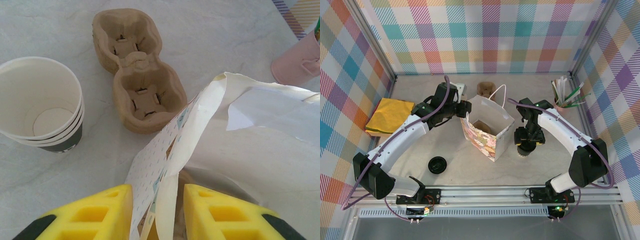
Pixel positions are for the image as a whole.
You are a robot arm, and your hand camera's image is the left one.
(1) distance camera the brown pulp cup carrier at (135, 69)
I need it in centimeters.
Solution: It's 30.3 centimeters away.
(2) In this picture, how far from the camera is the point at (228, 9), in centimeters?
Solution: Around 54.0 centimeters.
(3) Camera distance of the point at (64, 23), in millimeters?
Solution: Somewhere near 392 millimeters.
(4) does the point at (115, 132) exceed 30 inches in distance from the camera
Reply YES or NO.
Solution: NO
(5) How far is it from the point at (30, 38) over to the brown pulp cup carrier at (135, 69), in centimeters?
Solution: approx 22.4 centimeters
